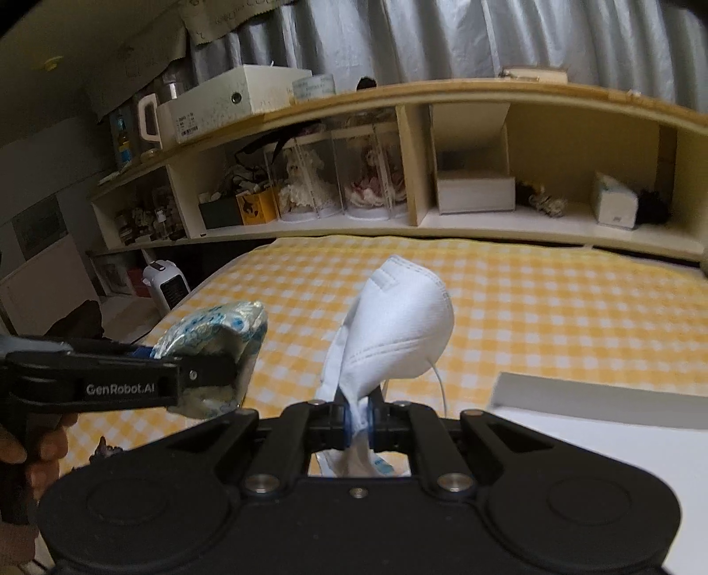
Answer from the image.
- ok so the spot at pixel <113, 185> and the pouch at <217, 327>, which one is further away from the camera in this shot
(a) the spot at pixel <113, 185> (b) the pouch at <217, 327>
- a
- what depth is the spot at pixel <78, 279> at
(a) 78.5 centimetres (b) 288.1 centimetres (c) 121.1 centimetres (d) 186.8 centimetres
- c
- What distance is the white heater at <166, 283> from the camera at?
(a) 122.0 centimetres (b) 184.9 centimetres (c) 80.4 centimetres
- c
